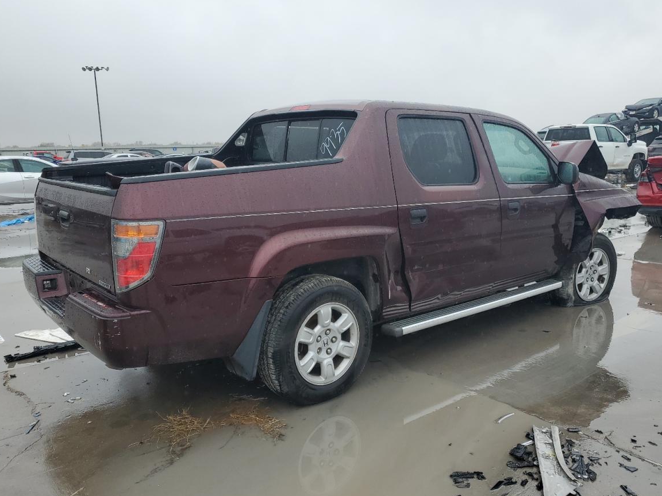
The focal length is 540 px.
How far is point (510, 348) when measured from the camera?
429 centimetres

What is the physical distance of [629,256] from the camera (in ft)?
25.2

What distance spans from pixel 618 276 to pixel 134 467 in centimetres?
592

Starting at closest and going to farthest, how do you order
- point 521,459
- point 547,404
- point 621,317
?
point 521,459 < point 547,404 < point 621,317

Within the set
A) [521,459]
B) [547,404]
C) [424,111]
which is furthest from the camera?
[424,111]

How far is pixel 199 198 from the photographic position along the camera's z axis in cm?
281

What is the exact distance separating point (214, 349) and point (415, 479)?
1.24 m

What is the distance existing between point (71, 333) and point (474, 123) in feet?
10.5

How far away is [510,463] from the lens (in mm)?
2695

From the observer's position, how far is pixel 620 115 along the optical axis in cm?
2260

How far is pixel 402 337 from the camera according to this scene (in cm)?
459

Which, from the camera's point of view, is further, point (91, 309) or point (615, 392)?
point (615, 392)

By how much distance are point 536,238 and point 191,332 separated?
3037mm

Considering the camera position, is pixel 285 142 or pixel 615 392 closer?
pixel 615 392

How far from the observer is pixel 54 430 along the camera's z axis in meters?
3.14

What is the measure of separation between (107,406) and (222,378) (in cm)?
75

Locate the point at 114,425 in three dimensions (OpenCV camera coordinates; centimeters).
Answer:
(-126, 103, 317)

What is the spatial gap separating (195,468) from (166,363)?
1.83ft

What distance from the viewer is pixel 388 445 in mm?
2895

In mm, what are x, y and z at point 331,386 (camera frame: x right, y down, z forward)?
(2, 849, 3322)

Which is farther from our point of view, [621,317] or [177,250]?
[621,317]

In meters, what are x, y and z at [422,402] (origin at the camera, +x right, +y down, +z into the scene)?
(0.58, 0.97, 3.38)

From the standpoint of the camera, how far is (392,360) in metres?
4.08
